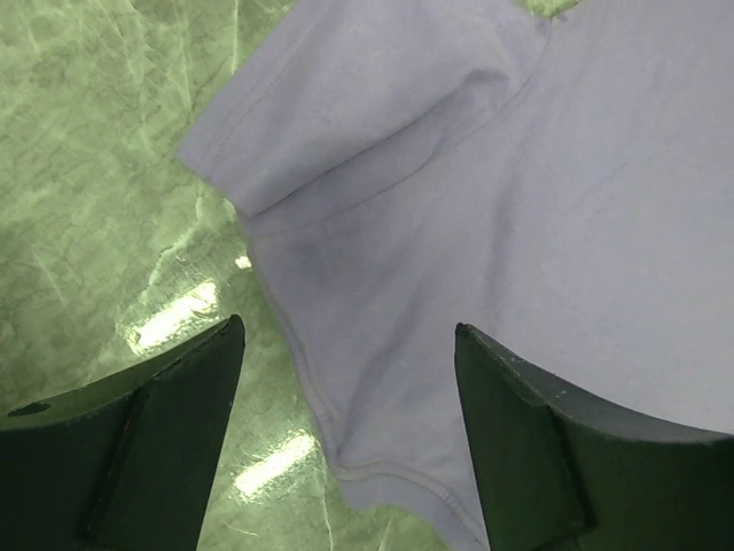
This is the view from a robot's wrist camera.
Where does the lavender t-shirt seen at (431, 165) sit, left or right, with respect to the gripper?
right

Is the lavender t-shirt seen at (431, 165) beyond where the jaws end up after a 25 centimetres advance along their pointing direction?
no

